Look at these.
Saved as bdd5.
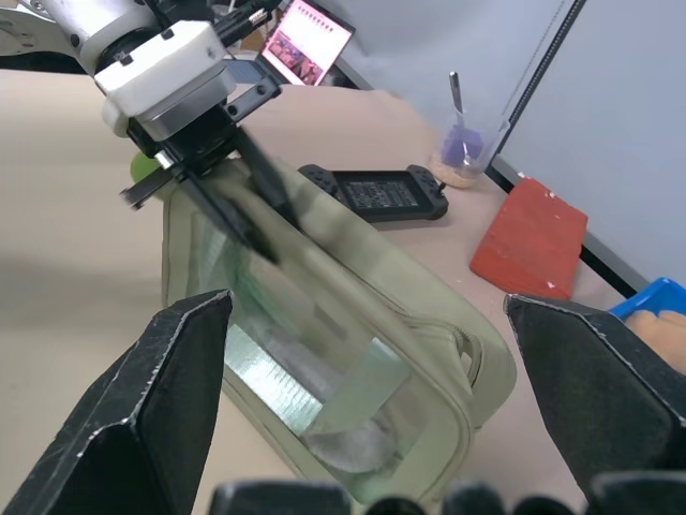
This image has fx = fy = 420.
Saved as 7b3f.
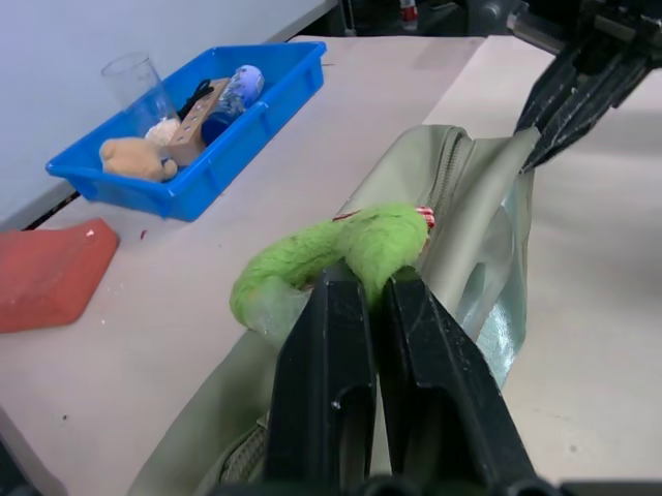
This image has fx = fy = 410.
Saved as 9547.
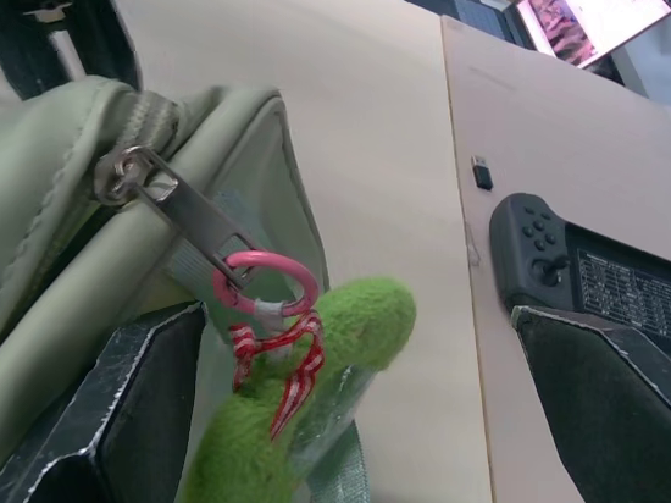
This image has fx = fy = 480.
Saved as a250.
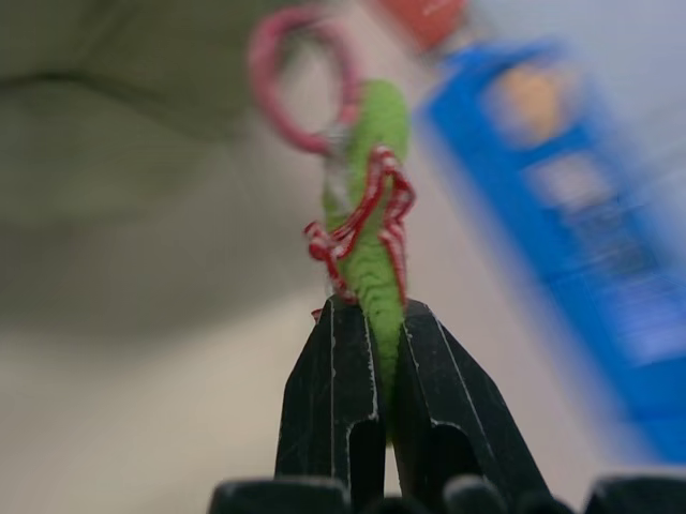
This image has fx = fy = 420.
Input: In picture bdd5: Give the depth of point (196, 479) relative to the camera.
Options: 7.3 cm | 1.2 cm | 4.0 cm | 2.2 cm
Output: 7.3 cm
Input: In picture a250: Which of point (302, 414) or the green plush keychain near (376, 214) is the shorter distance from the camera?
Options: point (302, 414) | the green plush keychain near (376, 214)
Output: point (302, 414)
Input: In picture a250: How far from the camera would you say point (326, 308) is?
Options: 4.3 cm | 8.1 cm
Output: 8.1 cm
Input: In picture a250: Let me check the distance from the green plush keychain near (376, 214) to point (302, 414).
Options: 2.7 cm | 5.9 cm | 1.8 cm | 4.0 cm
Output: 4.0 cm
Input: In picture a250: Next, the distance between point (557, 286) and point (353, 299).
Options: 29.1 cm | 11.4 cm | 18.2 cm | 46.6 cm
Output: 29.1 cm
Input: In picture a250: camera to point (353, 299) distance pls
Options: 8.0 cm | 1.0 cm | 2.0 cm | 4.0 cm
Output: 8.0 cm
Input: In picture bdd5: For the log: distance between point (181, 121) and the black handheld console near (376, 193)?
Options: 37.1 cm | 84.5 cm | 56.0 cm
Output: 37.1 cm
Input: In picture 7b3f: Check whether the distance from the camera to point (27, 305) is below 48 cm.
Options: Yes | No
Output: Yes
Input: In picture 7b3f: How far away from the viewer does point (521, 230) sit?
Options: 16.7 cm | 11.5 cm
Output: 16.7 cm
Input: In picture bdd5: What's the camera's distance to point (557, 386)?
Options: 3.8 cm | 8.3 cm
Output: 8.3 cm
